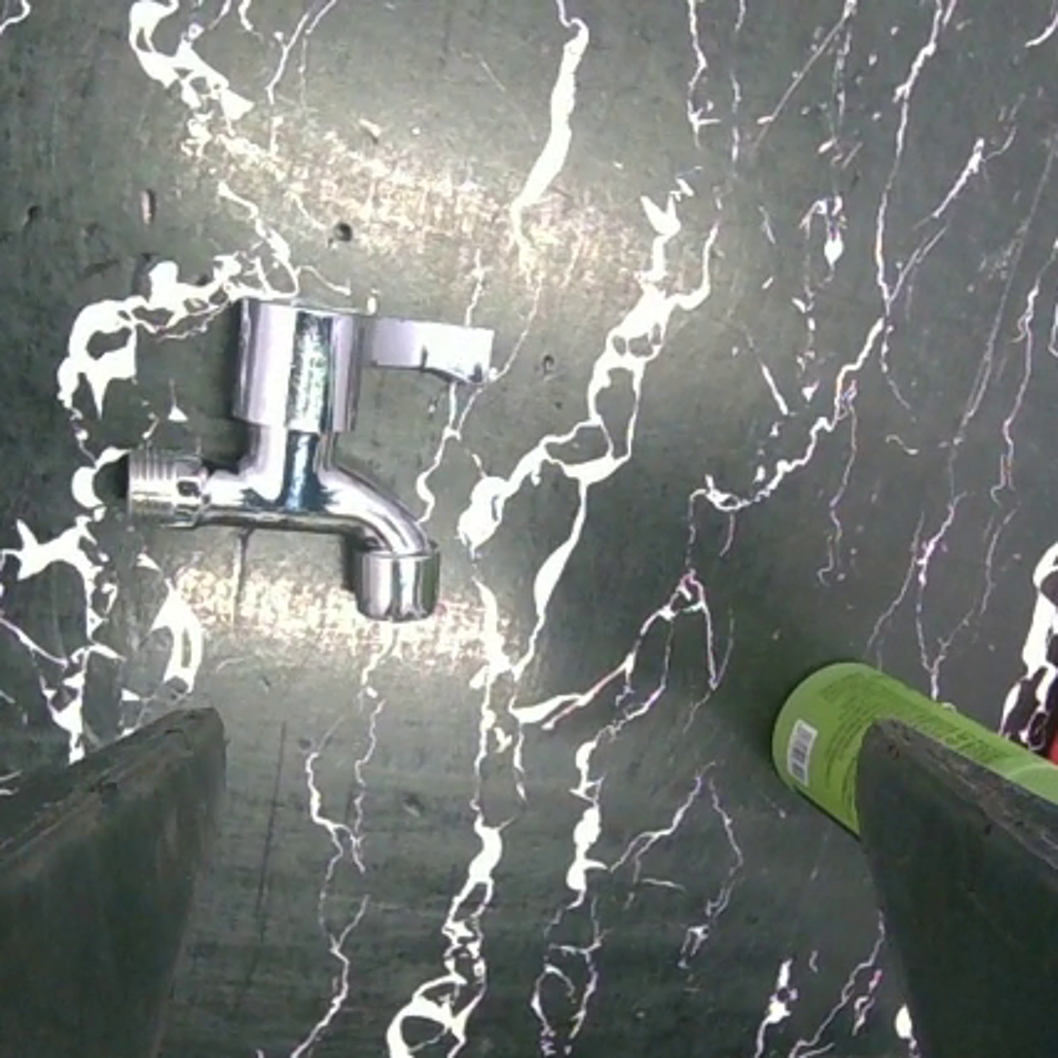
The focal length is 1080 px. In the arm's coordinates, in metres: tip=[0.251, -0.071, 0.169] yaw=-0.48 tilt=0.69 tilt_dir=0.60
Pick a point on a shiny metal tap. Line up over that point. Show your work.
Shiny metal tap: pixel (289, 490)
Where the gripper would land: (346, 533)
Offset right in the image ≈ -0.013 m
Offset up in the image ≈ 0.012 m
Image right, in the arm's axes = (cos(yaw), sin(yaw)) = (cos(-0.48), sin(-0.48)) = (0.887, -0.462)
Image up, in the arm's axes = (-sin(yaw), cos(yaw)) = (0.462, 0.887)
Move = offset right × image right + offset up × image up = -0.013 × (0.887, -0.462) + 0.012 × (0.462, 0.887) = (-0.006, 0.017) m
Goal = tip + move = (0.251, -0.071) + (-0.006, 0.017) = (0.245, -0.054) m
Distance to move = √((-0.006)² + 0.017²) = 0.018 m
Already lined up (within 0.02 m)? 0.018 < 0.02, so yes
